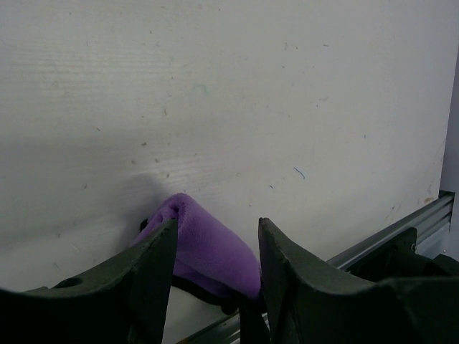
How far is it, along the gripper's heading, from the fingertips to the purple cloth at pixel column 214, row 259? 8 mm
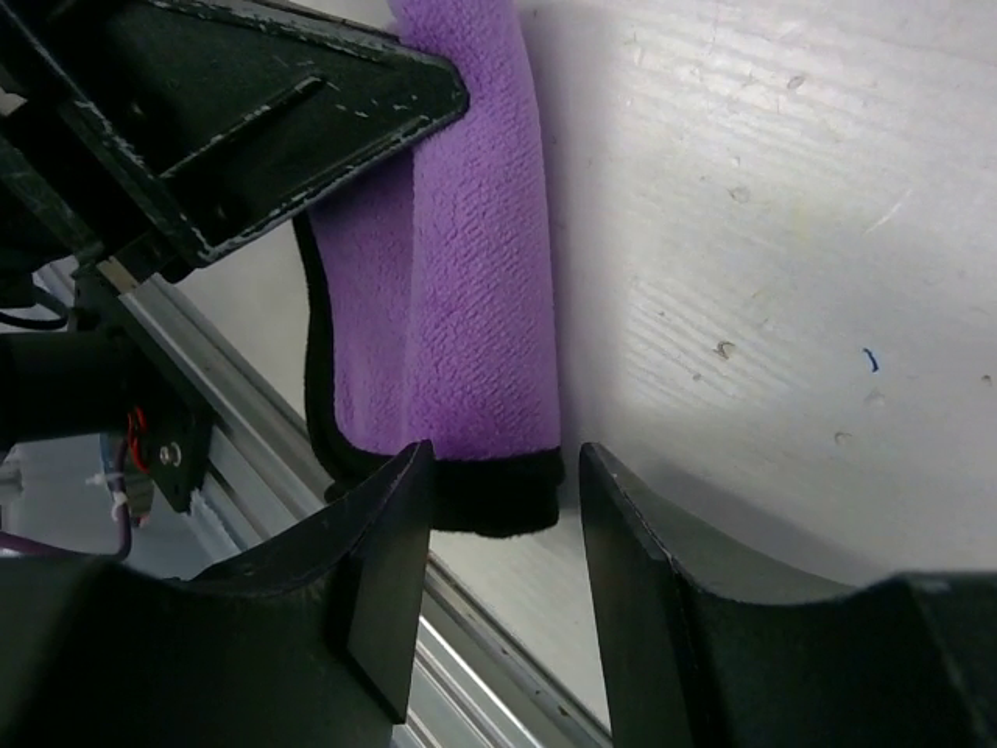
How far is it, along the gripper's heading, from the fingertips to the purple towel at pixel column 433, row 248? 47 mm
